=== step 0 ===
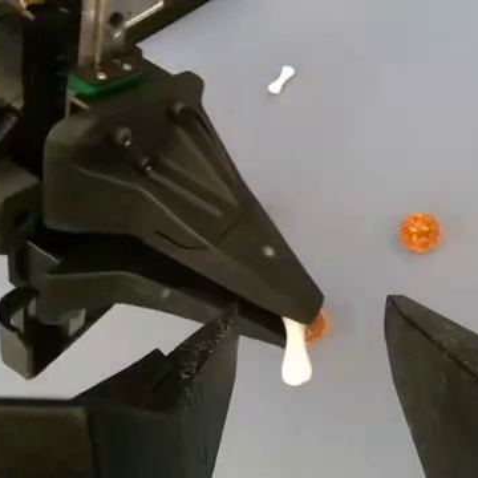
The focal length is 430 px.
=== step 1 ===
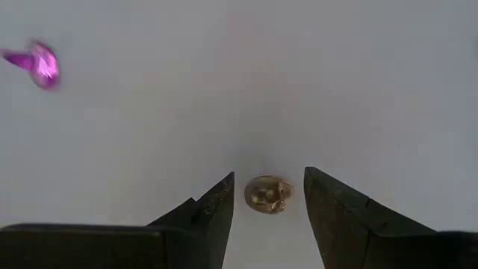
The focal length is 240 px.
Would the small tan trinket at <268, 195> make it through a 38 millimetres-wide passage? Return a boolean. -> True
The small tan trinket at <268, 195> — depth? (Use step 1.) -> Along the camera's viewing axis, the small tan trinket at <268, 195> is 123 millimetres out.
